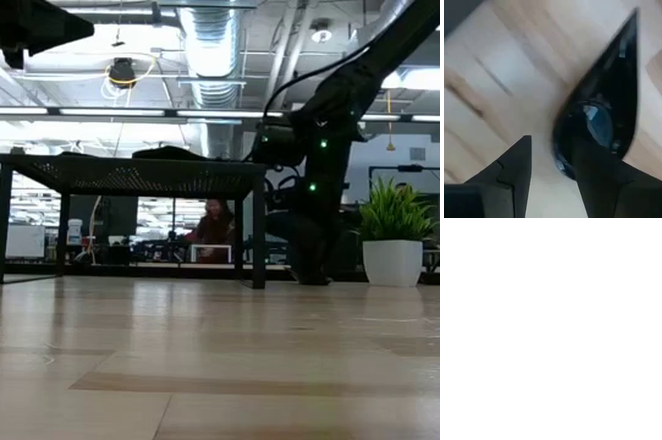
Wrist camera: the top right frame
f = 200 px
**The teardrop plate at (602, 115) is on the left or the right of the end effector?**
Right.

